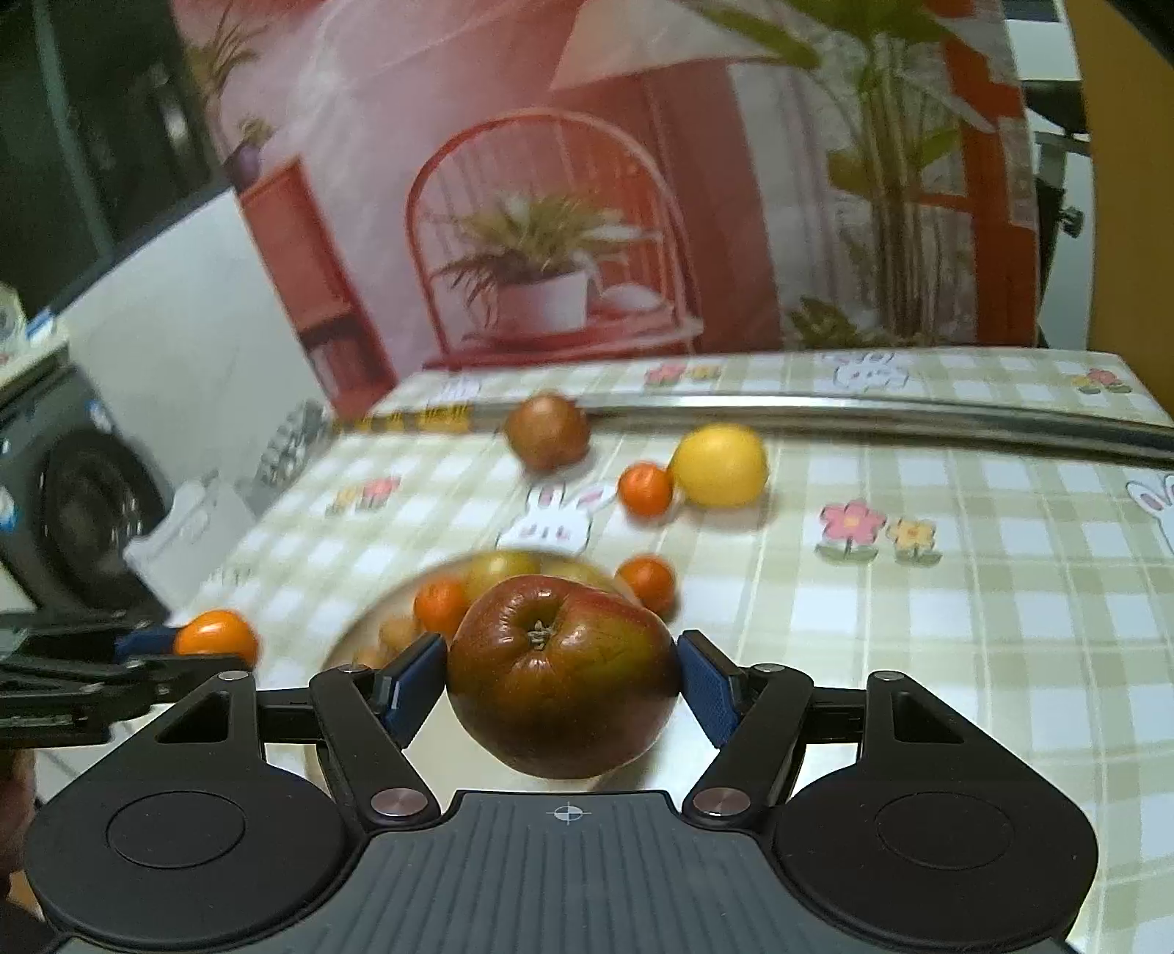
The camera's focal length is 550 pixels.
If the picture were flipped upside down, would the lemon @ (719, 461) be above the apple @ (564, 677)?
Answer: no
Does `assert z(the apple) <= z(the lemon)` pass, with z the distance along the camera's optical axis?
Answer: yes
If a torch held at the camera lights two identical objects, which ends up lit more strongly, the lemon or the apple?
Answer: the apple
